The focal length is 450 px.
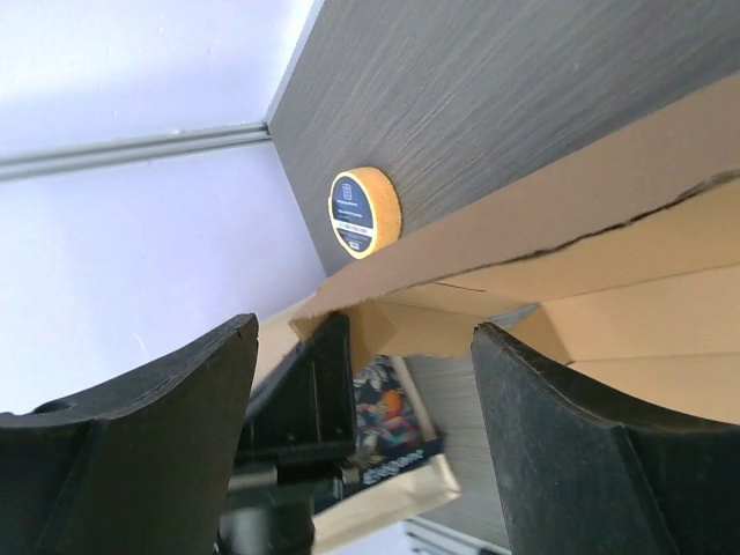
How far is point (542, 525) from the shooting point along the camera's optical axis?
91 millimetres

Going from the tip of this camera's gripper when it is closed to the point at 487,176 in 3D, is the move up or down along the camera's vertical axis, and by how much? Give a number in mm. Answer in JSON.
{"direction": "up", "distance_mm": 109}

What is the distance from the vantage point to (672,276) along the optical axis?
29.8 centimetres

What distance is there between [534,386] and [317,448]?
19.3 centimetres

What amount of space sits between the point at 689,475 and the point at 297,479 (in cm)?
23.2

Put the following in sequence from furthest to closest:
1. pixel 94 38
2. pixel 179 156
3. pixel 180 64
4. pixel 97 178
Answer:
pixel 179 156 → pixel 97 178 → pixel 180 64 → pixel 94 38

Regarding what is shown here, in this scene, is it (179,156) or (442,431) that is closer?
(442,431)

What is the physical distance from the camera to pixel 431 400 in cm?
59.7

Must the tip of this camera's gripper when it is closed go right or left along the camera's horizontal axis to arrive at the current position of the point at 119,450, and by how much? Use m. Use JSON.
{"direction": "left", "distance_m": 0.037}

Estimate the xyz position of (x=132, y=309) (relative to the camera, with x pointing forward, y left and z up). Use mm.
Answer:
(683, 363, -49)

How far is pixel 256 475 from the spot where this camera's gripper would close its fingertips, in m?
0.138

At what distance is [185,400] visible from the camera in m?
0.095

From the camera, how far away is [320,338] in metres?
0.282

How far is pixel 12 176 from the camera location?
647 mm

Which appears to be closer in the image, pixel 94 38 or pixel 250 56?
pixel 94 38

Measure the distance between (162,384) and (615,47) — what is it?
32.9 cm

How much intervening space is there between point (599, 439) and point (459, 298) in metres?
0.276

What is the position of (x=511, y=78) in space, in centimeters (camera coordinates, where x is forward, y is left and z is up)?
(35.9, -11.2, 15.9)

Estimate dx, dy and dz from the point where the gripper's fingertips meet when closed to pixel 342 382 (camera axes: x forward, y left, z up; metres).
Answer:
(0.133, 0.015, -0.048)

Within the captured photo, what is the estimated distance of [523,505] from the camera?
10.3 centimetres

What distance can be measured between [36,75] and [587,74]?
1.972ft

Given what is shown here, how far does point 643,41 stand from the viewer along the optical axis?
0.903 ft

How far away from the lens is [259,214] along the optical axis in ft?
2.655

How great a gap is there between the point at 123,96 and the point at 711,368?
2.381 ft

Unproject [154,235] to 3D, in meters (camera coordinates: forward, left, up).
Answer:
(0.721, 0.348, 0.067)

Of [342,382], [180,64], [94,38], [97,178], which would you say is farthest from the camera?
[97,178]

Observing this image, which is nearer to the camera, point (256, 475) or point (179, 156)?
point (256, 475)
